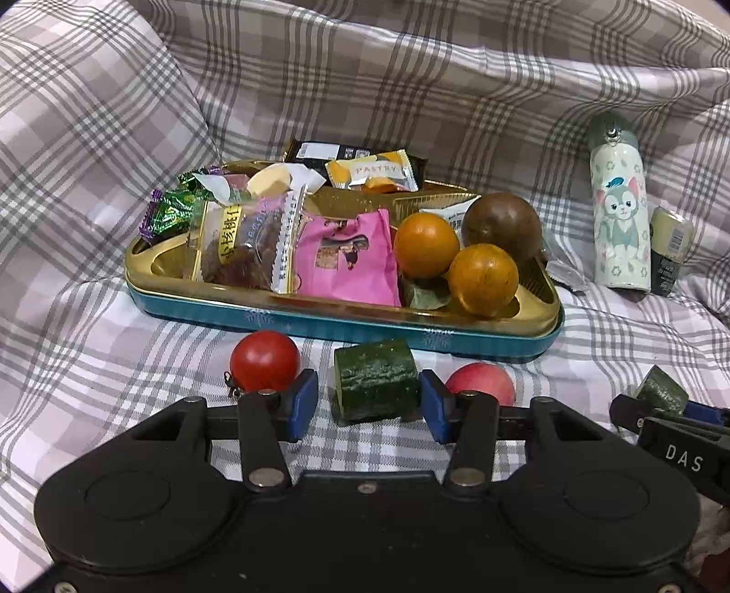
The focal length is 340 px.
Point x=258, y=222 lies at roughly 18.3 cm from the camera.
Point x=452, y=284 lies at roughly 17.4 cm from the camera.
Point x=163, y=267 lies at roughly 19.1 cm from the camera.
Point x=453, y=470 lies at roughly 6.3 cm from the camera.
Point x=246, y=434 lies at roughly 7.6 cm from the camera.
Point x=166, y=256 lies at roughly 19.4 cm from the camera.
